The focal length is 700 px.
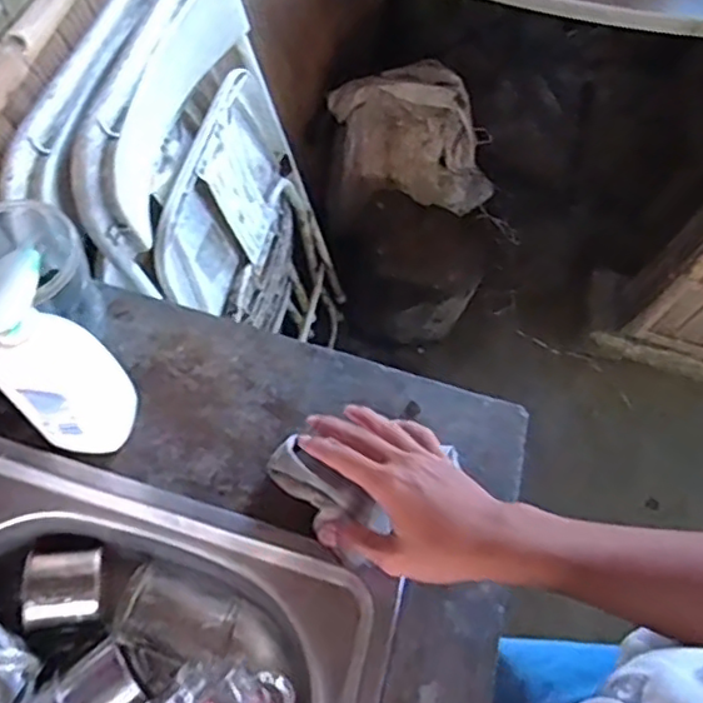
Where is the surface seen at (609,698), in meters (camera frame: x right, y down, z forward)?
(0.134, 0.180, 0.417)

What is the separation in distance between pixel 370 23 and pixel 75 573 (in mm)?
1638

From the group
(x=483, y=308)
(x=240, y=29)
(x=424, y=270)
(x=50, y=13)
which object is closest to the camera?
(x=50, y=13)

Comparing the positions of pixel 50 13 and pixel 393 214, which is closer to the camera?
pixel 50 13

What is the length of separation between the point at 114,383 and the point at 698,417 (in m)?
1.473

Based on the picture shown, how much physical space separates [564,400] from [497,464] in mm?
1061

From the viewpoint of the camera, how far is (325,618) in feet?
1.915

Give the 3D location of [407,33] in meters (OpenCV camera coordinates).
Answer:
(0.153, -0.878, 1.851)

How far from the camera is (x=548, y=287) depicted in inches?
66.80

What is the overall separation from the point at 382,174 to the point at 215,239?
75.2cm

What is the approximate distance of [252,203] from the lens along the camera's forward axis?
1.017m

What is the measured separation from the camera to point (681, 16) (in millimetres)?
1332

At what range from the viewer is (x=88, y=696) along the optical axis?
1.959 feet

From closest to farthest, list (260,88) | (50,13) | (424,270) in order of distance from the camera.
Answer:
(50,13) → (260,88) → (424,270)

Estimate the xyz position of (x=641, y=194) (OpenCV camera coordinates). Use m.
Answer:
(0.708, -0.396, 1.777)

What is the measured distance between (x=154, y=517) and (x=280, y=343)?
19.2 cm

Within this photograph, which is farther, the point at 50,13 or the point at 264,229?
the point at 264,229

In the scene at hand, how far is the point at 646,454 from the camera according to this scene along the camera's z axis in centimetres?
163.2

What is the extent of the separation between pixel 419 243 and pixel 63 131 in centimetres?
91.1

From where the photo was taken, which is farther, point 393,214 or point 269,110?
point 393,214

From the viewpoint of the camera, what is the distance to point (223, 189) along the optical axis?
36.71 inches

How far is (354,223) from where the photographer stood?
144.7 centimetres

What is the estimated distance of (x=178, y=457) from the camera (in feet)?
2.015
